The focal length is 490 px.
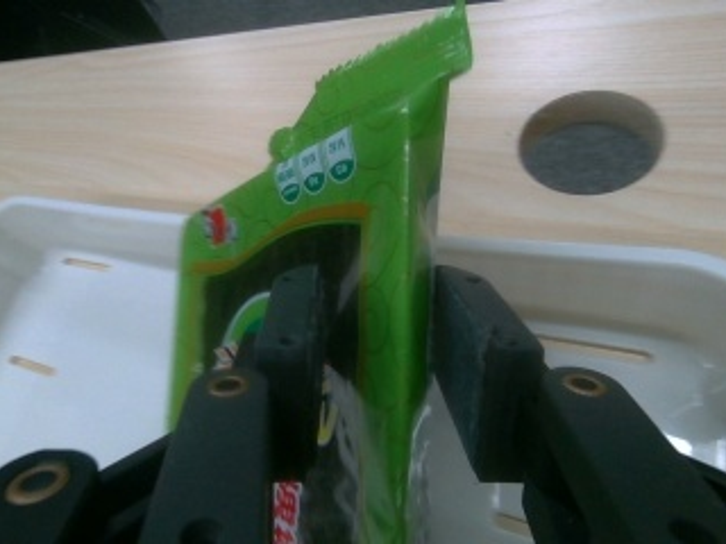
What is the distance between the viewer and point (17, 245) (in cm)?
23.9

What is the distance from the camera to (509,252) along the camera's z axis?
0.472 ft

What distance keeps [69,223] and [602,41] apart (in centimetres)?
25.0

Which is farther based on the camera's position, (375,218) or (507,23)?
(507,23)

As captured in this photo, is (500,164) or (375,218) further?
(500,164)

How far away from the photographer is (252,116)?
0.854 ft

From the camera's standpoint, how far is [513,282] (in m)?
0.154

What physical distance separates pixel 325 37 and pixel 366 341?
230mm

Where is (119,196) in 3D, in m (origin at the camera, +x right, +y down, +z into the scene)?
(-0.136, -0.042, 0.266)

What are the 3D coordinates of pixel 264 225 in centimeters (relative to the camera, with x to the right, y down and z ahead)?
(-2.8, -1.3, 13.6)

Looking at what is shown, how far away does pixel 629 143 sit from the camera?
0.197 meters

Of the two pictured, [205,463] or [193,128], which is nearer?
[205,463]

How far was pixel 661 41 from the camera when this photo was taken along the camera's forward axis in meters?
0.205

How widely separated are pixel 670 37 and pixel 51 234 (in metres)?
0.293

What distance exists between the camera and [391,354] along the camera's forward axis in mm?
86

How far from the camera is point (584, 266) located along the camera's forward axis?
0.139m

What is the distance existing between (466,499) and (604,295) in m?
0.073
